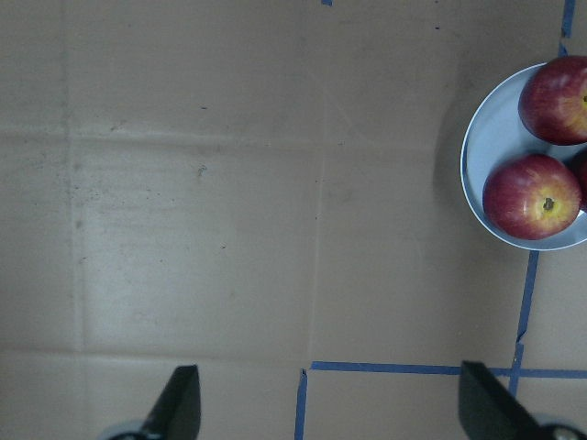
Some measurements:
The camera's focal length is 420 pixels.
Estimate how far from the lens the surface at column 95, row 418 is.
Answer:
47.1 centimetres.
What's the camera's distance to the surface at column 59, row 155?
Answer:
42.0 centimetres.
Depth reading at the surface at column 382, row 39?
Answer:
40.9 centimetres.
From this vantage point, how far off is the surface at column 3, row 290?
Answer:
44.2 centimetres.
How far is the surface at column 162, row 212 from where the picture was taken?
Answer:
43.3 centimetres.
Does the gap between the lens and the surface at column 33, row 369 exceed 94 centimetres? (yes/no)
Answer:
No.
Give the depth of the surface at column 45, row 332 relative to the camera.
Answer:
45.2 centimetres.
